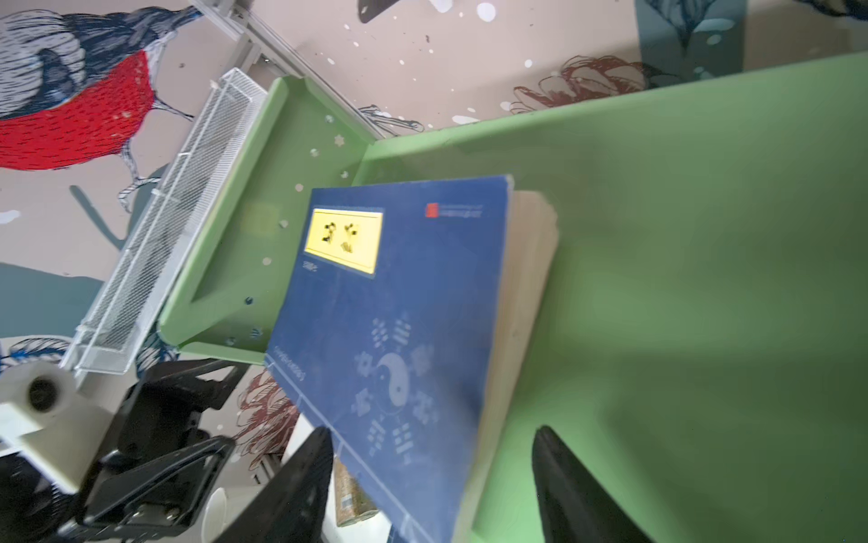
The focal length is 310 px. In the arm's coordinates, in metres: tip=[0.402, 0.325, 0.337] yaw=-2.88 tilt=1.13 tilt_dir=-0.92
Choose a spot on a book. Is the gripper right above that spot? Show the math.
Book: pixel (405, 325)
Where the gripper would land: (459, 442)
Gap right in the picture ~ -0.021 m
Gap up in the picture ~ 0.043 m
Picture right, in the arm's axes = (cos(yaw), sin(yaw)) = (cos(-2.88), sin(-2.88)) = (-0.966, -0.259)
Picture up, in the arm's axes = (-sin(yaw), cos(yaw)) = (0.259, -0.966)
Move = gap right * picture right + gap up * picture up = -0.021 * (-0.966, -0.259) + 0.043 * (0.259, -0.966) = (0.031, -0.036) m
New position = tip + move = (0.402, 0.325) + (0.031, -0.036) = (0.433, 0.289) m
Distance to move = sqrt(0.031**2 + (-0.036)**2) = 0.048 m
Lined up (within 0.02 m)? 0.048 >= 0.02, so no
